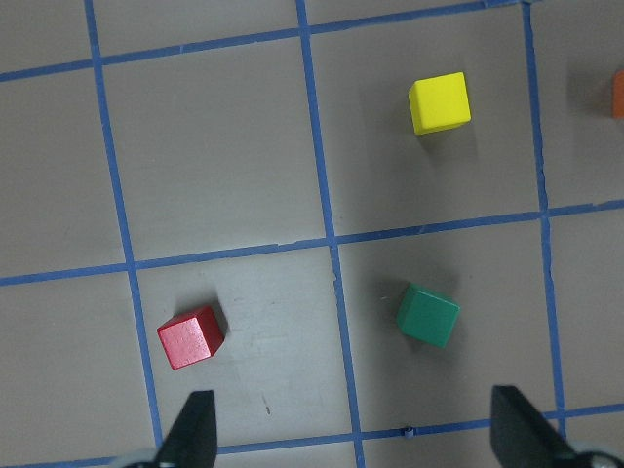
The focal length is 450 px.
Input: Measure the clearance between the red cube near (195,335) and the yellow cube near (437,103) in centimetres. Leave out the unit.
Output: 30
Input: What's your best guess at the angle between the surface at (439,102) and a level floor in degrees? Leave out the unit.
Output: 1
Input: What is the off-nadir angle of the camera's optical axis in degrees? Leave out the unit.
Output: 5
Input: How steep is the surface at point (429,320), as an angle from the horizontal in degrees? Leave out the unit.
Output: 1
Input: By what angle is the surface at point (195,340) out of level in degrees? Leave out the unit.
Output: 1
